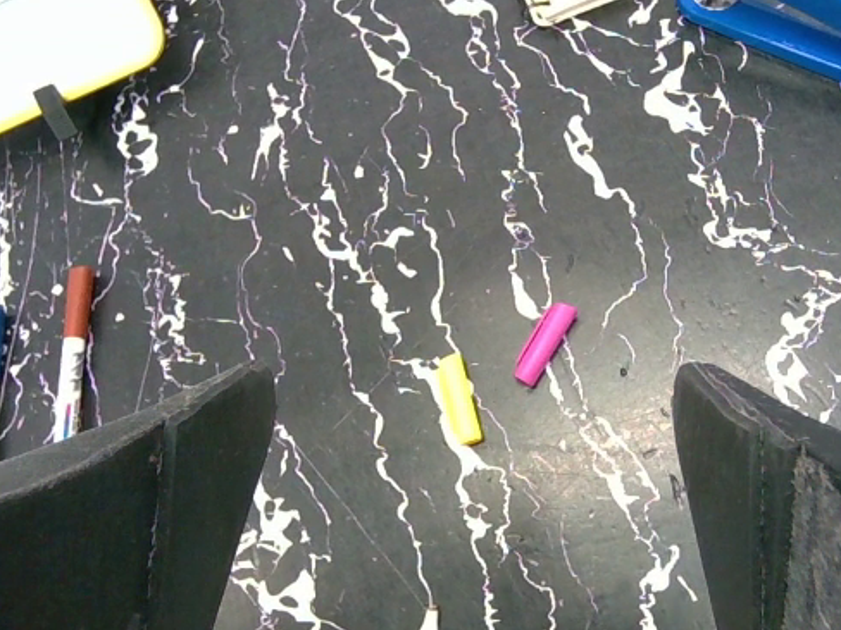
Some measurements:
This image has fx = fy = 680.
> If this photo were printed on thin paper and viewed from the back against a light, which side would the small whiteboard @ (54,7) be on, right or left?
Right.
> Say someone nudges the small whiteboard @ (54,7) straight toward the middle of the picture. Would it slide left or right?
Right.
